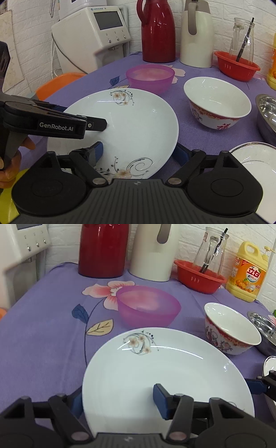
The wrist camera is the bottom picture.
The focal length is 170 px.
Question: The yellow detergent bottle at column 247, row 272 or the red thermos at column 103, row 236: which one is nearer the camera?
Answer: The red thermos

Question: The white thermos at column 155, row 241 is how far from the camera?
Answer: Around 38.6 centimeters

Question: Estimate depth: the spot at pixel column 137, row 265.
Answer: Around 44.8 centimeters

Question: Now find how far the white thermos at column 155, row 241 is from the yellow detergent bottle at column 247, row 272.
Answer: Around 38.4 centimeters

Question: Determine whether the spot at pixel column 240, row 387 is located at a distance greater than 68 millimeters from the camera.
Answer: Yes

